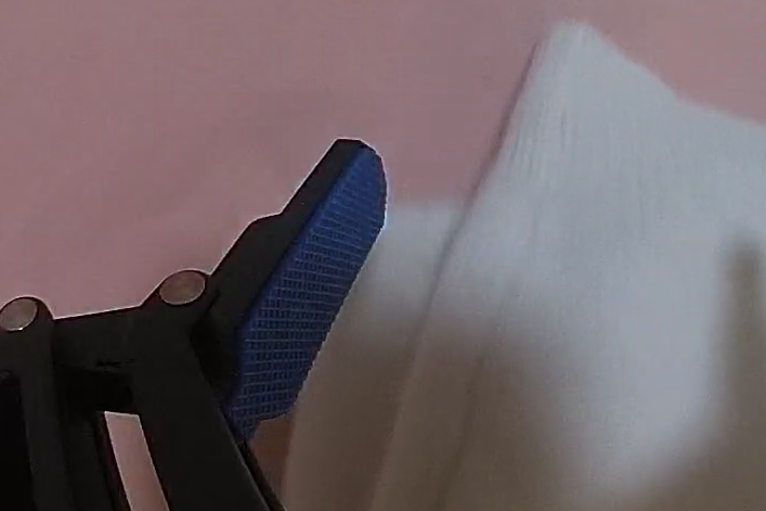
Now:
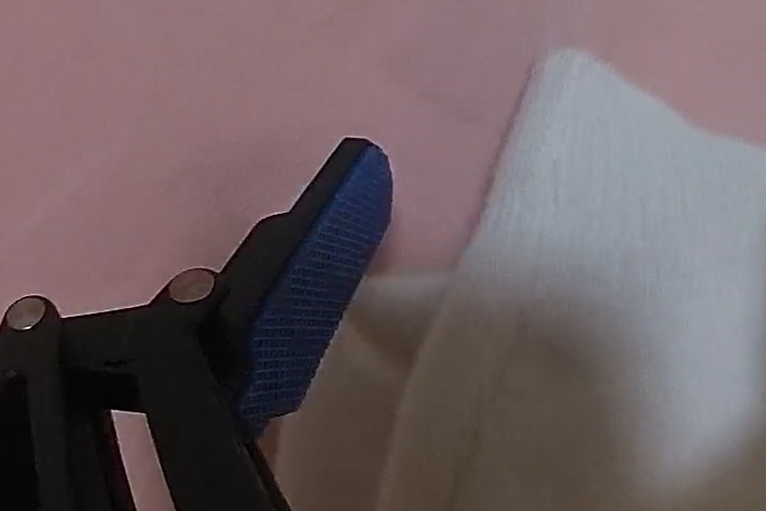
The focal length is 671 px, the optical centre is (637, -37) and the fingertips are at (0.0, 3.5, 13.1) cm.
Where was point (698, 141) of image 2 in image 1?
[686, 108]
